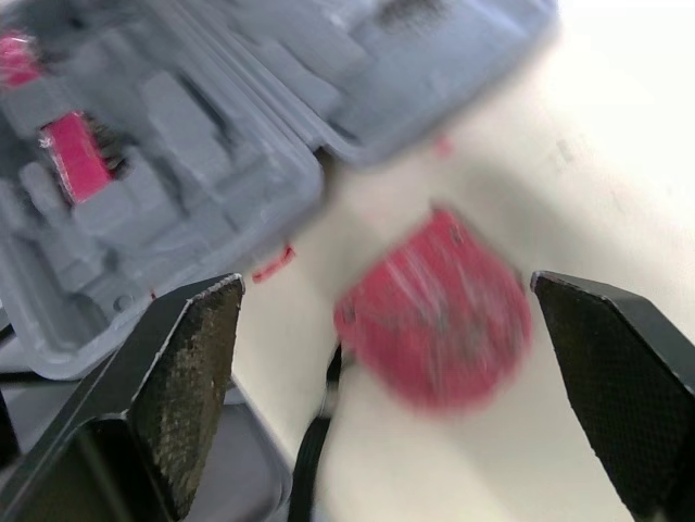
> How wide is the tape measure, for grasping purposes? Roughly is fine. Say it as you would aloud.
Fifty-nine millimetres.
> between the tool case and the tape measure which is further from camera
The tool case.
